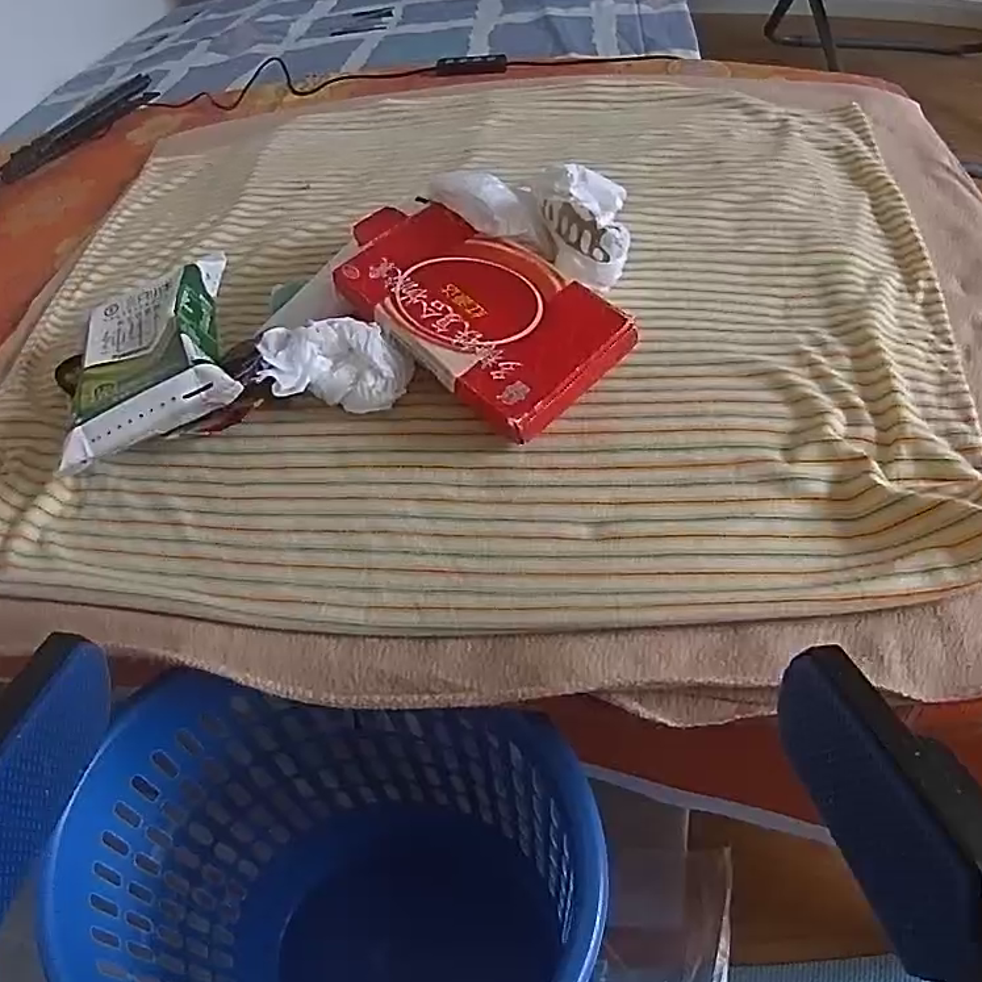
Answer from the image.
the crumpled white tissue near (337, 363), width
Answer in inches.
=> around 1.6 in
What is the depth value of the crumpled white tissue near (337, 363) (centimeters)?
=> around 37.7 cm
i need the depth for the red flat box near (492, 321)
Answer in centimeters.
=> around 36.6 cm
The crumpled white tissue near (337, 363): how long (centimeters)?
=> around 7.3 cm
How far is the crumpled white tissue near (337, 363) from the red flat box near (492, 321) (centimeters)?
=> around 7.5 cm
